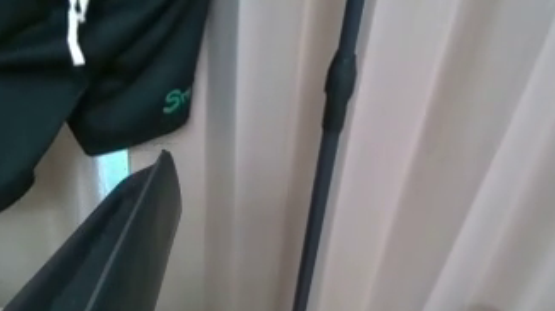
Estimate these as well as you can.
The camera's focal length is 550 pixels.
**Question:** What distance is the spot at [446, 228] from the camera at, in m? Number only.
**Answer:** 0.963

**Question:** Find the depth of the spot at [298, 189]. Measure in m. Number only.
**Answer:** 1.040

**Question:** nearer the camera? the spot at [298, 294] or the spot at [215, 177]
**Answer:** spot at [298, 294]

**Question:** Which one's nearer, the spot at [404, 131] or the spot at [14, 271]?
**Answer:** spot at [404, 131]

**Question:** what is distance of the spot at [417, 124] to the camera
Measure in m. Number only.
**Answer:** 0.930

